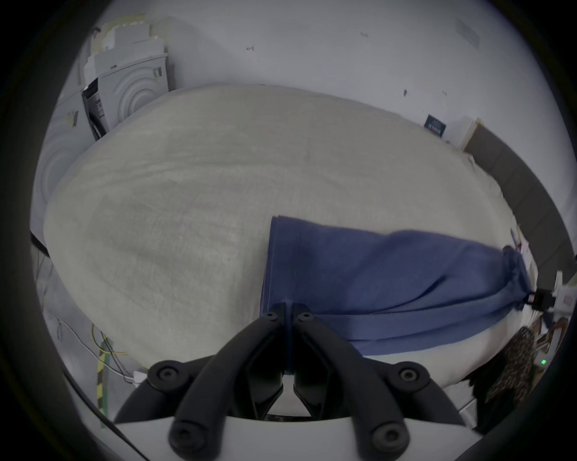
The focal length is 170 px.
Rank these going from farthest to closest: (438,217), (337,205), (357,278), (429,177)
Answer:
1. (429,177)
2. (438,217)
3. (337,205)
4. (357,278)

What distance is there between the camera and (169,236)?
0.153 metres

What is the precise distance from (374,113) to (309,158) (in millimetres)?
623

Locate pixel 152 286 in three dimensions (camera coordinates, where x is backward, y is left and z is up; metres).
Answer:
(-0.122, 0.129, -0.053)

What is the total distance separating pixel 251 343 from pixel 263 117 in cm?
43.0

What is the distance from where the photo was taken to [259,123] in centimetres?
31.8

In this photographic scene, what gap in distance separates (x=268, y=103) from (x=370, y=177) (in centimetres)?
40.9

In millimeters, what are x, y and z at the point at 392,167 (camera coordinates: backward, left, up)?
(-278, -200, 123)

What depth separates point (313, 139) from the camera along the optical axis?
29.3 centimetres

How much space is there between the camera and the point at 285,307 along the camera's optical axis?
104mm

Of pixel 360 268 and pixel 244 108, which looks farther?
pixel 244 108

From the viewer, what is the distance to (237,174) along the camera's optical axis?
0.705 feet

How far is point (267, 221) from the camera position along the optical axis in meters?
0.176

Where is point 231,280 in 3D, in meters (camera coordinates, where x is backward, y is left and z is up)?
(-0.138, 0.050, -0.043)

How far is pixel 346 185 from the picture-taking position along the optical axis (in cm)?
22.6

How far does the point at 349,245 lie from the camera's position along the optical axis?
0.167 m

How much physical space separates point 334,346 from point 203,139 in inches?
14.23

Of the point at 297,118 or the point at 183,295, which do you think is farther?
the point at 297,118

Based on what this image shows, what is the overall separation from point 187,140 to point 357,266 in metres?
0.362

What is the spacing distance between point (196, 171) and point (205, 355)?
0.747ft

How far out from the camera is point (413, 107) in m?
0.700

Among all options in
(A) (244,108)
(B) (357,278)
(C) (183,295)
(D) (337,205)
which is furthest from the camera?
(A) (244,108)

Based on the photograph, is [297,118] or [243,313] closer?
[243,313]
